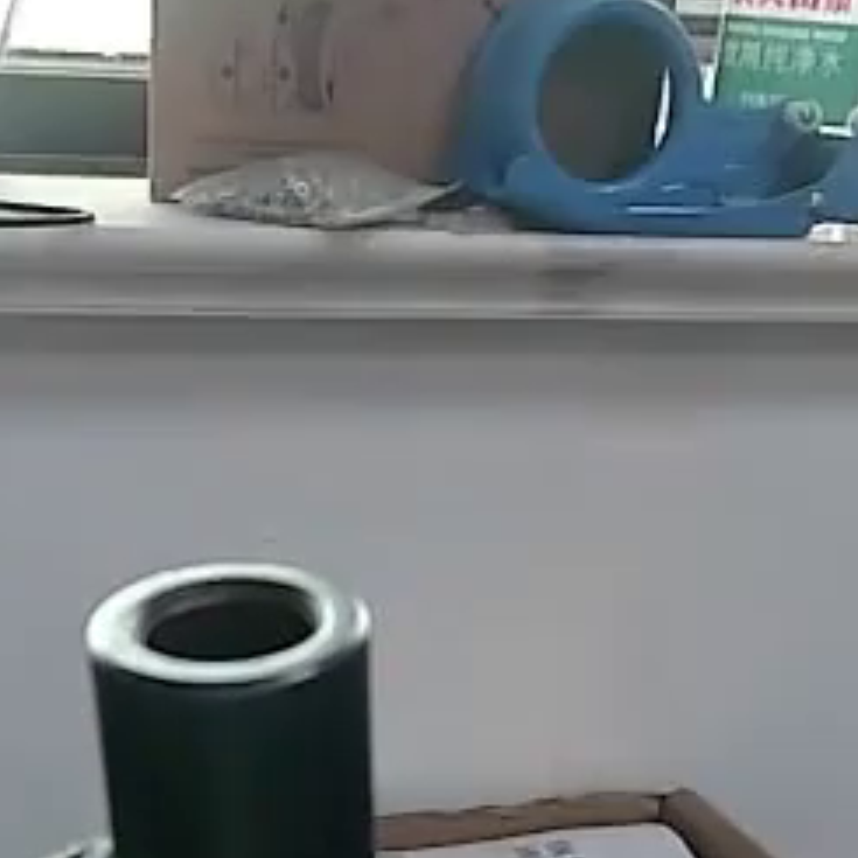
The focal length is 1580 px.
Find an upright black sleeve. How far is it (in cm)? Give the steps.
Pixel: (225, 744)
Opposite edges: (118, 845), (374, 838)
Span in the image = √((374 - 118)² + (845 - 838)²) = 256 px
True span ≈ 1.9 cm
Distance = focal length · true span / span in the image = 1580 · 1.9 / 256 = 11.7 cm
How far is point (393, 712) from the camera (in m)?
0.593
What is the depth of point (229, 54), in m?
0.538
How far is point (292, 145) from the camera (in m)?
0.551
